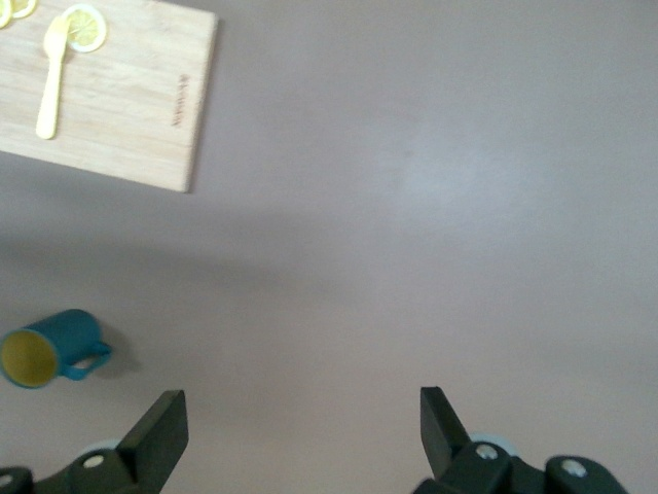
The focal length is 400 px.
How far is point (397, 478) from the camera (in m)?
0.61
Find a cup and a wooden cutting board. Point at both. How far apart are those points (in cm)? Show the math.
Cup: at (60, 345), depth ≈ 51.4 cm
Wooden cutting board: at (131, 100), depth ≈ 52.4 cm
Gap in the image plane ≈ 33.4 cm
Depth gap = 52.4 - 51.4 = 1.0 cm
Distance = √(gap in the image plane² + depth gap²) = √(33.4² + 1.0²) = 33.4 cm
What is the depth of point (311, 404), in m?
0.60
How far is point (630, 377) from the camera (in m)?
0.57
